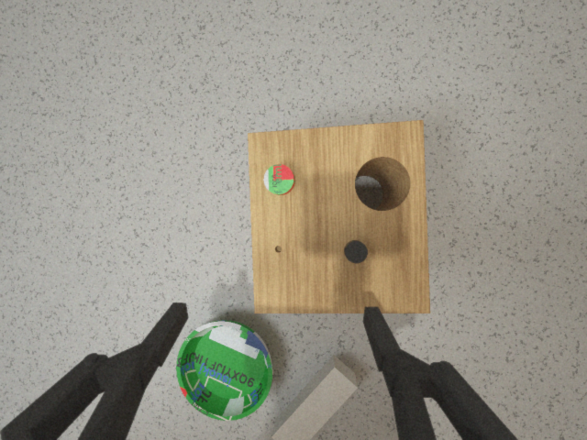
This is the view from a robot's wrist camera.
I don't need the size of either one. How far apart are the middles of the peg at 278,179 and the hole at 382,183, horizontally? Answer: 7 cm
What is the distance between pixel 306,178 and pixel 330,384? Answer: 18 cm
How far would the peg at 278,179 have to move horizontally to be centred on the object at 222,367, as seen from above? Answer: 17 cm
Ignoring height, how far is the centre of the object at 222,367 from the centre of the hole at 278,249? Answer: 13 cm
